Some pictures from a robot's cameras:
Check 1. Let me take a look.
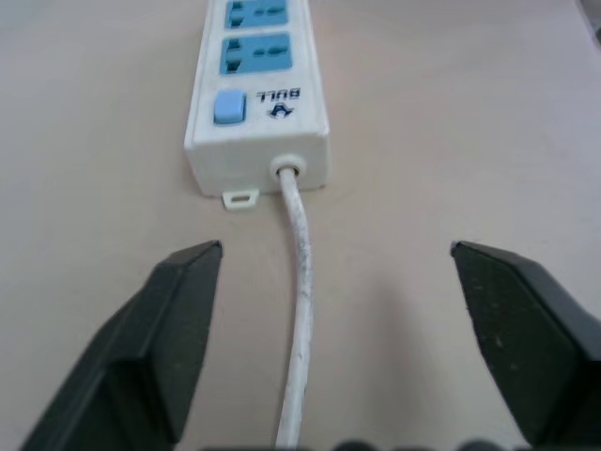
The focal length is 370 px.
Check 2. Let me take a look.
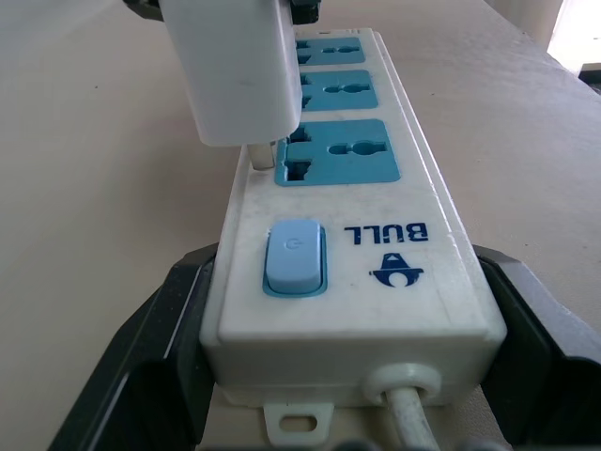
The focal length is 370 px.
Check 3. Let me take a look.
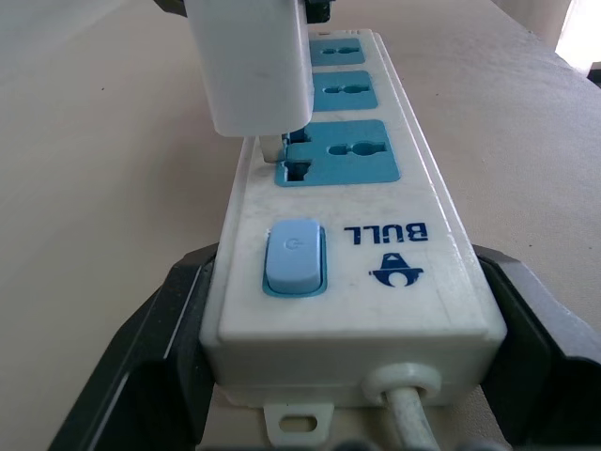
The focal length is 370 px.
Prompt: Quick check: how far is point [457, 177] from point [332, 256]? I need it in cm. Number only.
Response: 8.7

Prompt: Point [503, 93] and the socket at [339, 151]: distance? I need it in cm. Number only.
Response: 12.9

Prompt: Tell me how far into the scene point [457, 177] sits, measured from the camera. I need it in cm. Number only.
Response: 14.2

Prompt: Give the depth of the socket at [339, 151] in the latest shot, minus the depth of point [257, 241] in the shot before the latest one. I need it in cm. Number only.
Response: 2.7

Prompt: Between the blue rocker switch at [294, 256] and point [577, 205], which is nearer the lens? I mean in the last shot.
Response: blue rocker switch at [294, 256]

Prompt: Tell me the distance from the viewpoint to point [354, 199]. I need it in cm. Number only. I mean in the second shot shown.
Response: 9.1

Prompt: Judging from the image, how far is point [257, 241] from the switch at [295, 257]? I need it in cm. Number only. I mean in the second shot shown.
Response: 1.2

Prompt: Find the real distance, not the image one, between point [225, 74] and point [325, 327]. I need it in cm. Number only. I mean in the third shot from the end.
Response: 11.5

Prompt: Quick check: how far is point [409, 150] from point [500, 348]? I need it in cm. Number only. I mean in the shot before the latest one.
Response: 5.8

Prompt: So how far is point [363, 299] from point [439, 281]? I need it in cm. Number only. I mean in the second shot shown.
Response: 1.6

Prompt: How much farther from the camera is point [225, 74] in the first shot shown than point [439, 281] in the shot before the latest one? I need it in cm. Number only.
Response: 8.9

